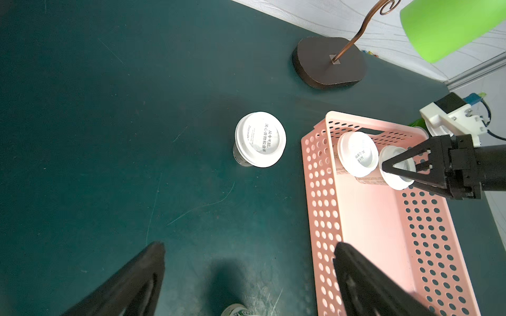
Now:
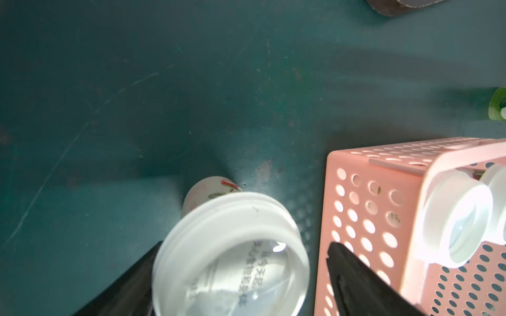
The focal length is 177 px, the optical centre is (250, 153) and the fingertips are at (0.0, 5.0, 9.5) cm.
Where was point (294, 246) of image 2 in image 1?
[279, 130]
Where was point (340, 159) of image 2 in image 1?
[305, 136]
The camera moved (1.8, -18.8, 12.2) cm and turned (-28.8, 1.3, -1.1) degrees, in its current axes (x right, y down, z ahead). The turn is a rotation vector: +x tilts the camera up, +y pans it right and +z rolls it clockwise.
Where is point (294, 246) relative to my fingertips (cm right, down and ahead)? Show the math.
Match in image 1: (279, 130)
Lens distortion: small
Without the rotation = (279, 130) rotated by (28.8, -1.3, 1.1) degrees = (282, 25)
Shift in y = 25 - 246 = -221 px
Pixels from centre = 25 - 153 = -128 px
Depth = (focal length · move down - pixels from centre · move ahead) / shift = (177 · (-18.8) - (-128) · 12.2) / (-221) = (-3327.6 - (-1561.6)) / (-221) = -1766 / (-221) = 8.0 cm
Right of the camera ≈ 2.0 cm
Down from the camera ≈ 3.9 cm
From the fingertips = (right, down, depth) - fingertips = (2.0, 3.9, 8.0) - (0.0, 5.0, 9.5) = (2.0, -1.1, -1.5) cm
Between the fingers? maybe
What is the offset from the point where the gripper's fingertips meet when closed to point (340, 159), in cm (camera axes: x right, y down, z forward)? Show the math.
Match in image 1: (305, 136)
Lens distortion: small
Without the rotation = (305, 136) rotated by (28.8, -1.3, 1.1) degrees = (312, 34)
Shift in y = 34 - 159 = -125 px
Pixels from centre = 34 - 153 = -119 px
Depth = (focal length · move down - pixels from centre · move ahead) / shift = (177 · (-18.8) - (-119) · 12.2) / (-125) = (-3327.6 - (-1451.8)) / (-125) = -1875.8 / (-125) = 15.0 cm
Right of the camera = (x - centre x) · depth / focal length = (340 - 250) · 15.0 / 177 = 7.6 cm
Down from the camera = (y - centre y) · depth / focal length = (159 - 153) · 15.0 / 177 = 0.5 cm
From the fingertips = (right, down, depth) - fingertips = (7.6, 0.5, 15.0) - (0.0, 5.0, 9.5) = (7.6, -4.5, 5.5) cm
Between the fingers? no
